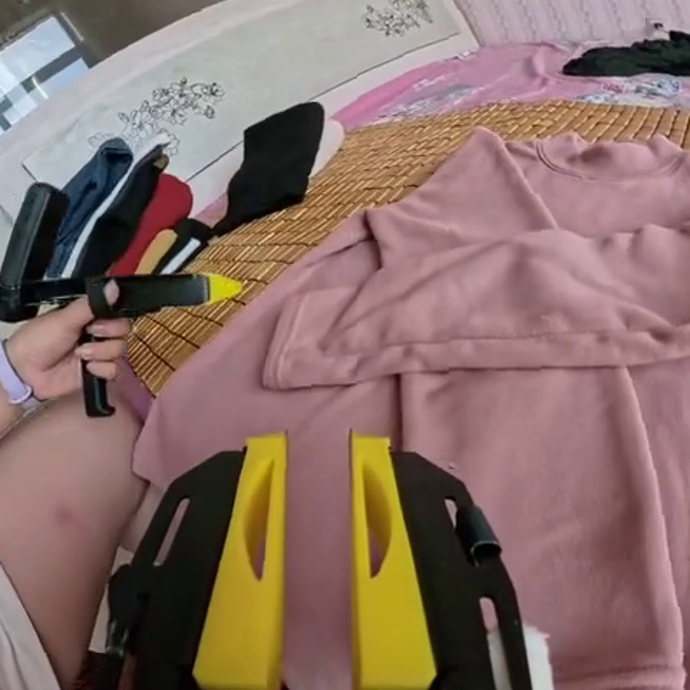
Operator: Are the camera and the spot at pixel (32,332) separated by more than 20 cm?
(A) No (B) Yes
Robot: B
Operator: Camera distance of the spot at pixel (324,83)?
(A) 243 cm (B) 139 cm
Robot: B
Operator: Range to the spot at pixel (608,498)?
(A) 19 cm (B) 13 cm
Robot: A
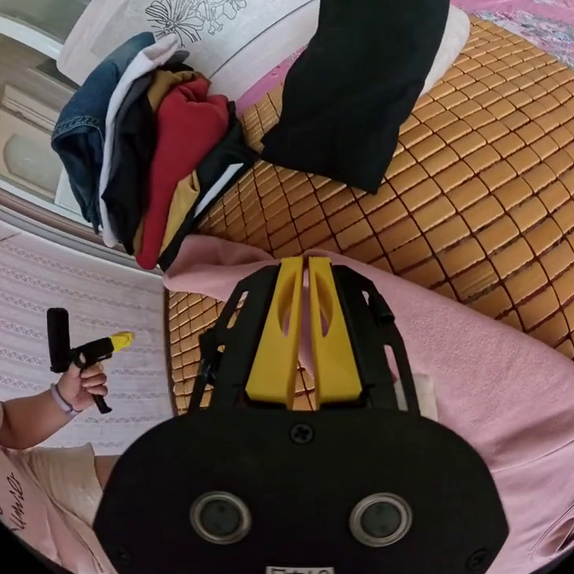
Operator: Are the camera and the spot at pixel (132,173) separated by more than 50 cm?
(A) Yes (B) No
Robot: B
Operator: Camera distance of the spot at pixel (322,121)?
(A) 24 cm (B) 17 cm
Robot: A
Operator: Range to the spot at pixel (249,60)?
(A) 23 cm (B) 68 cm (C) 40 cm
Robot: C
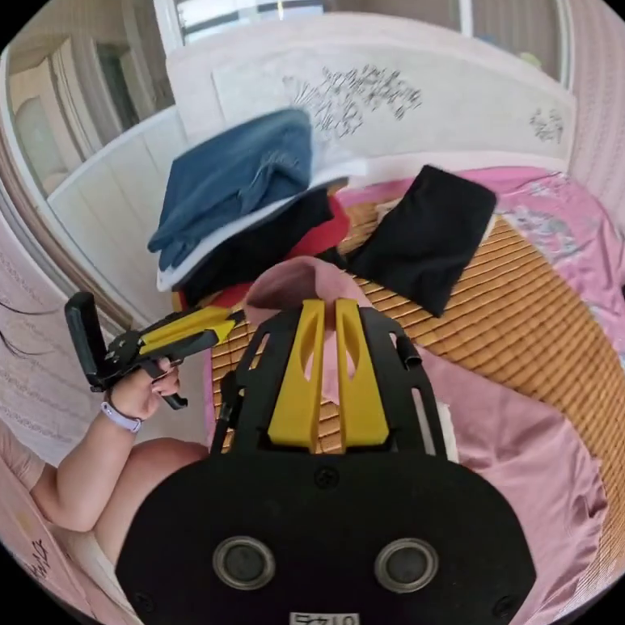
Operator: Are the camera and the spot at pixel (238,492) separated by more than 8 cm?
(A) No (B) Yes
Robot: A
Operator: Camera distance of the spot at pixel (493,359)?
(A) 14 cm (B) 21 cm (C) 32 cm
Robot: C
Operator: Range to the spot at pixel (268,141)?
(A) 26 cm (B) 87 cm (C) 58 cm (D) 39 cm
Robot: A
